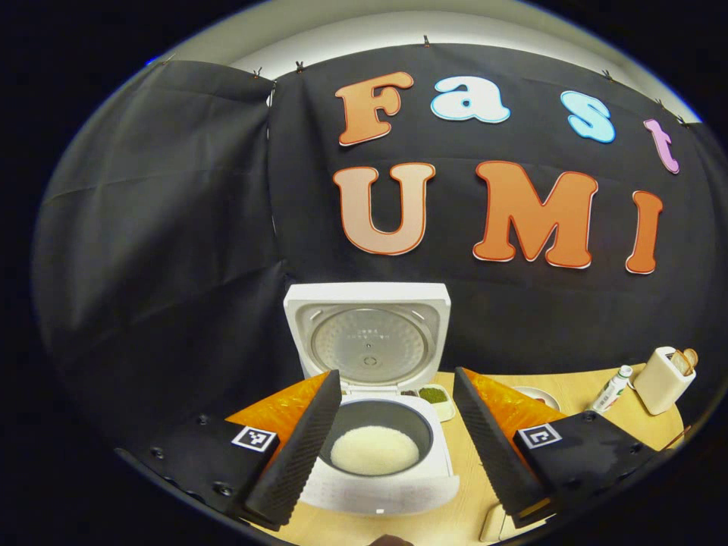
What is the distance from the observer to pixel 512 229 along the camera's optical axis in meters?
0.538

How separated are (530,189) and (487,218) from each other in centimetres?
15.2

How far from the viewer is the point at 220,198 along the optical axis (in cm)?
62.6

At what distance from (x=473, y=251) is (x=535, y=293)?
22.3 centimetres

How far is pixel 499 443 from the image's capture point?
59 millimetres

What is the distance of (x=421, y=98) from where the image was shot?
21.39 inches

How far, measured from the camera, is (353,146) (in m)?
0.688

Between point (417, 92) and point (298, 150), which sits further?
point (298, 150)

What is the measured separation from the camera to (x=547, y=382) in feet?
1.656

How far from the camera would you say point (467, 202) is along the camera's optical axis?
0.578m

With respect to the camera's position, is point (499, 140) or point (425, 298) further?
point (499, 140)

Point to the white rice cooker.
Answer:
(378,485)

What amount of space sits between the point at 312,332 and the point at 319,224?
1.892 ft

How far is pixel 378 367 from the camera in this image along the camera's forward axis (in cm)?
39.4

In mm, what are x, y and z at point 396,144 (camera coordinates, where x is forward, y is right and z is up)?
(623, 84, 433)

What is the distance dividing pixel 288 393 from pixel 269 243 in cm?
82.5

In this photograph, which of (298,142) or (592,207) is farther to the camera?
(298,142)

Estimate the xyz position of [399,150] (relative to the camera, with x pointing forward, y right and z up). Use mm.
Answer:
(624, 93, 409)
